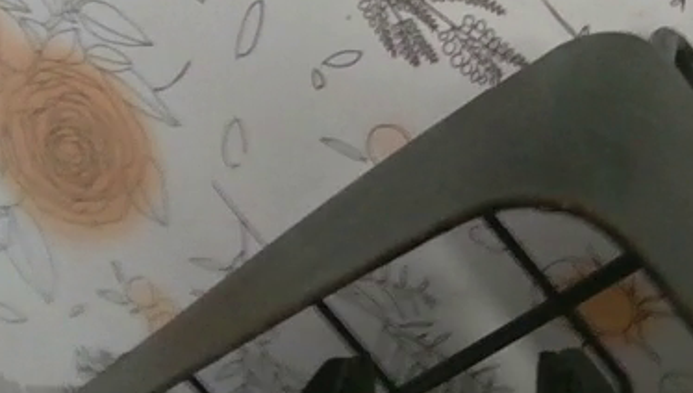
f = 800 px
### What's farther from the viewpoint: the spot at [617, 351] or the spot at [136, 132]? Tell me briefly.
Probably the spot at [136, 132].

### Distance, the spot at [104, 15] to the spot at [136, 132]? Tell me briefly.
About 2.5 centimetres apart.

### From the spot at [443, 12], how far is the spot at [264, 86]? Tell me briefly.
Somewhere around 4.1 centimetres.

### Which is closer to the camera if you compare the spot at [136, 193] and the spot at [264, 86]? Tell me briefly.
That's the spot at [264, 86].

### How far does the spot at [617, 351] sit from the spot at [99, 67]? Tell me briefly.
Roughly 12.0 centimetres.

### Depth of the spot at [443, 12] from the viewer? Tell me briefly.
It's about 13.6 centimetres away.

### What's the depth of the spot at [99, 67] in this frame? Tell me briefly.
That's 17.3 centimetres.

